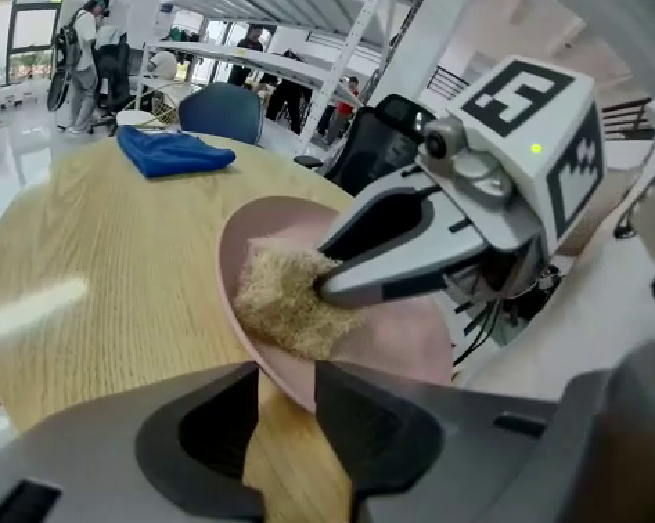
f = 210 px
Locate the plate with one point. column 405, row 336
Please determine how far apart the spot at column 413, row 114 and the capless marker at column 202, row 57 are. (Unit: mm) capless marker not found
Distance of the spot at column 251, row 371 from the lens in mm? 87
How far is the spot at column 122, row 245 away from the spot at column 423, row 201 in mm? 221
